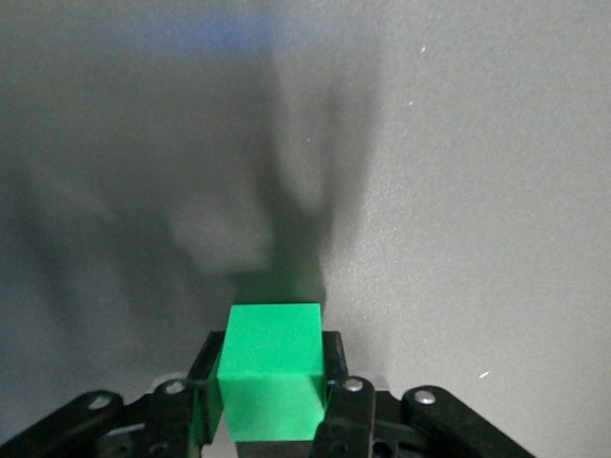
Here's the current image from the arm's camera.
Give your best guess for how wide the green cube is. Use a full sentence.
For the green cube, the width is 33mm.
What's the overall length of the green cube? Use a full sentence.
Taking its longest dimension, the green cube measures about 47mm.
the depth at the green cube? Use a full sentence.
Along the camera's viewing axis, the green cube is 127mm out.
